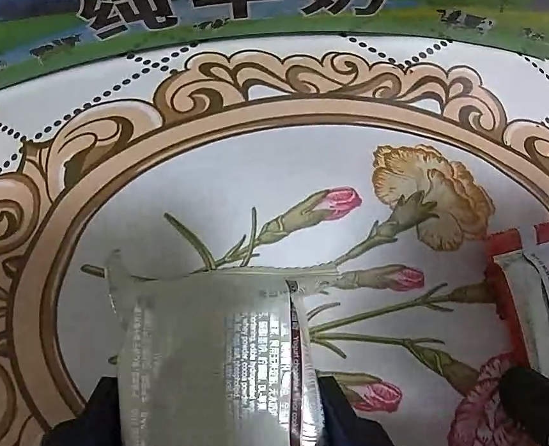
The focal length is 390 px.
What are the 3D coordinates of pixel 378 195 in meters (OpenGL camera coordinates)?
(0.038, 0.010, -0.140)

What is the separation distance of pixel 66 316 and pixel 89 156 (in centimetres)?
6.4

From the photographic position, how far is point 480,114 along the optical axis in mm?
157

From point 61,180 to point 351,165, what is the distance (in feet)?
0.364

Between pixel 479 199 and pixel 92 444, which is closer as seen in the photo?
pixel 92 444

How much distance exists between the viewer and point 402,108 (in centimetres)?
15.5

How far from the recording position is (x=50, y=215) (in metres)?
0.133

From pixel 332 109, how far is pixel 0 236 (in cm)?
14.1

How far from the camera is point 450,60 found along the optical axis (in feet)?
0.554

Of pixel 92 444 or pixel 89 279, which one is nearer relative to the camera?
pixel 92 444

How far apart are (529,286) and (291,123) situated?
0.352ft

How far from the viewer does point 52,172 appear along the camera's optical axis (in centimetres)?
13.9

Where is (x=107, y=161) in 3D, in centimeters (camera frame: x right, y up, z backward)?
(-6.4, 2.5, -14.3)

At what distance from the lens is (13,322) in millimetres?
118

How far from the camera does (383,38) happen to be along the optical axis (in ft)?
0.575

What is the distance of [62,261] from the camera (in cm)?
12.8

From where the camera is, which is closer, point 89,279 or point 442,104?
point 89,279

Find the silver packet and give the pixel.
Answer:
[213, 422]
